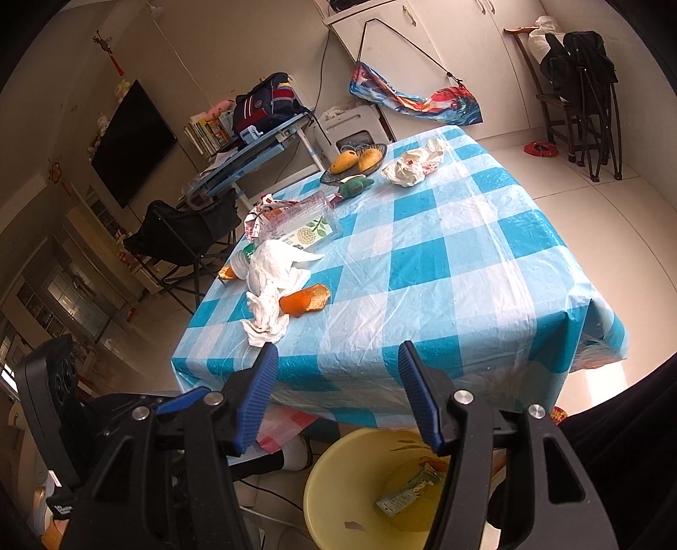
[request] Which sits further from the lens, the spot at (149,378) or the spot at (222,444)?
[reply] The spot at (149,378) sits farther back.
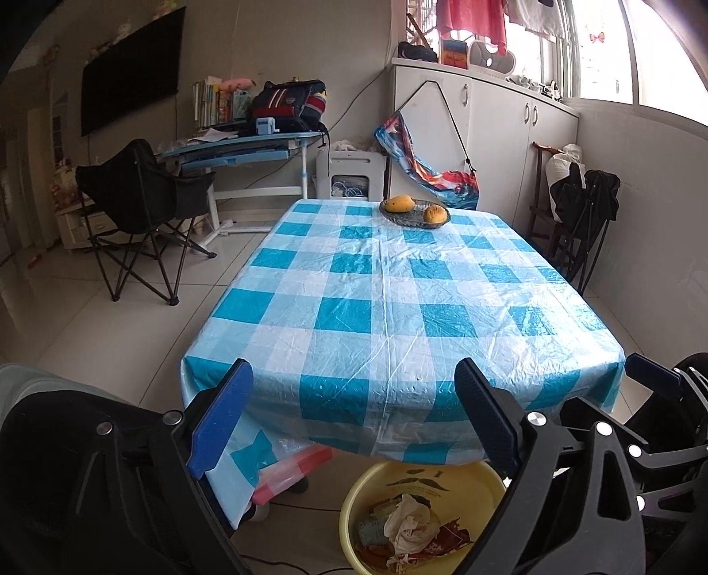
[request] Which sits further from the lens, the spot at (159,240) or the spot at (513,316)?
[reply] The spot at (159,240) sits farther back.
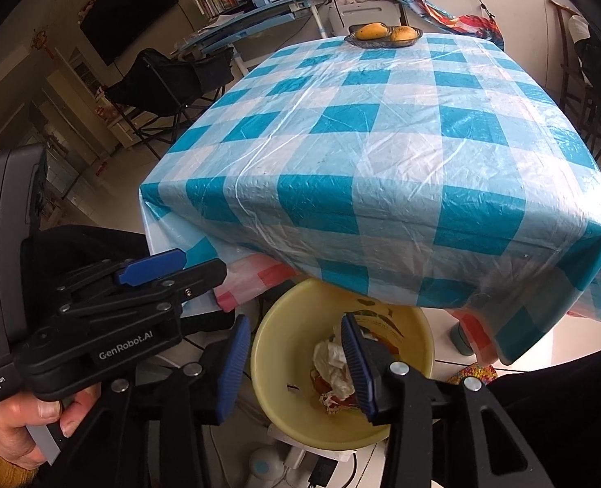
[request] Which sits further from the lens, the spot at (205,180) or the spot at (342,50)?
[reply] The spot at (342,50) sits farther back.
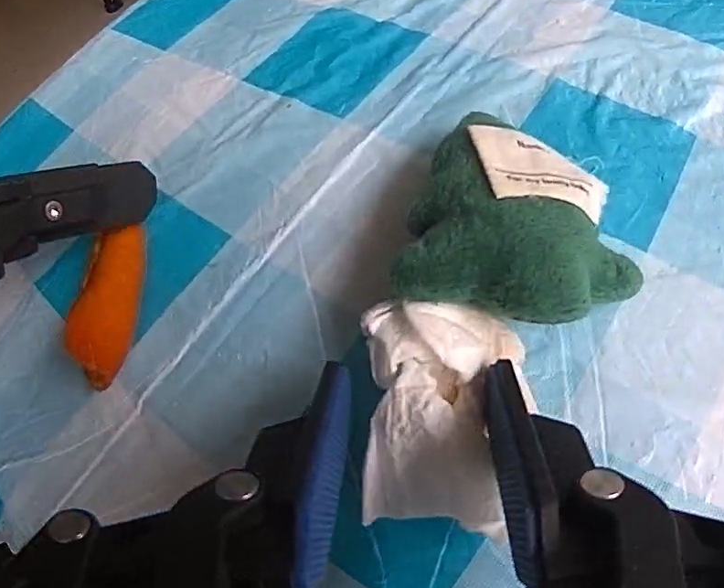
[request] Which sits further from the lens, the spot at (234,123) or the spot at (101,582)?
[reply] The spot at (234,123) sits farther back.
